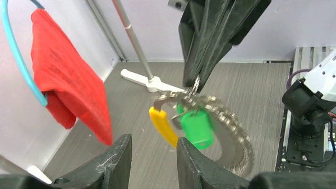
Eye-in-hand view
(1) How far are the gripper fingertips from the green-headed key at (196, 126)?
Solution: About 0.04 meters.
